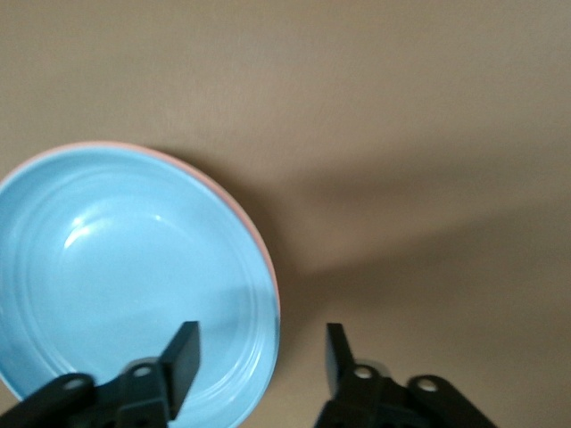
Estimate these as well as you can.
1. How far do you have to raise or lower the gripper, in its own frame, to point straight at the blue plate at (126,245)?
up: 3.2 cm
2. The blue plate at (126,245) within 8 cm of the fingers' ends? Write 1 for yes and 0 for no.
0
